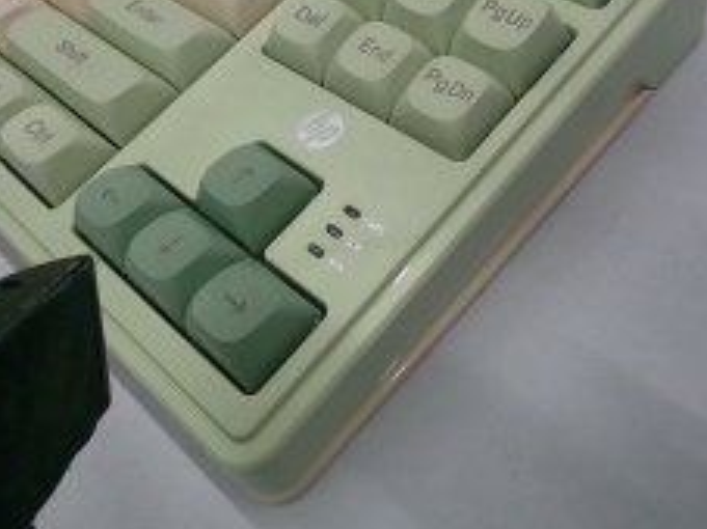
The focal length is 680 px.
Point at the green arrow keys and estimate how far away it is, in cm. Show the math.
Location: (191, 244)
Edges: (147, 292), (207, 229)
Span in pixels = √((207 − 147)² + (292 − 229)²) = 87 px
Actual span ≈ 1.5 cm
Distance = focal length × actual span / span in pixels = 680 × 1.5 / 87 = 11.7 cm
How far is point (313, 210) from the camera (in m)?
0.12
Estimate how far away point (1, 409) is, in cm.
6.7
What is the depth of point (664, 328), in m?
0.13
